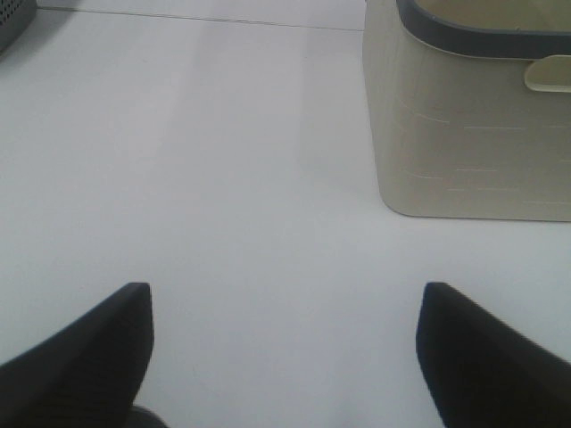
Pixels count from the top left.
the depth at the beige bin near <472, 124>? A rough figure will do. 34cm
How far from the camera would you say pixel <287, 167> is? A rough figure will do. 49cm
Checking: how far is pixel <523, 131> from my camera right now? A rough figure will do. 34cm
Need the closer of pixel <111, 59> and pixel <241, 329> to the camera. Pixel <241, 329>
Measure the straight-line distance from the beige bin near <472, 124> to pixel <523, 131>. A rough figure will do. 4cm
